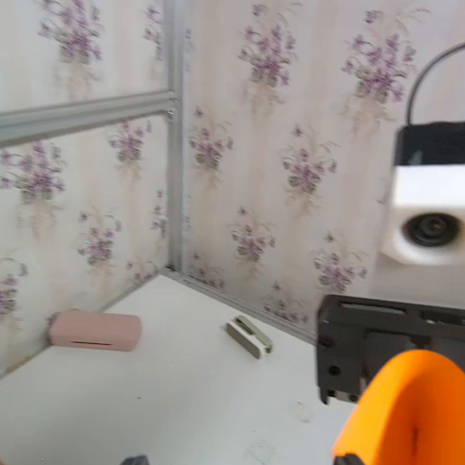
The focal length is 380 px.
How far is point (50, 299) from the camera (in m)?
0.74
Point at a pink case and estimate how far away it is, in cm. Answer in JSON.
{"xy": [77, 329], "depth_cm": 73.0}
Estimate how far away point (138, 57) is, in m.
0.76
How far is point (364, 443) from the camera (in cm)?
9.9
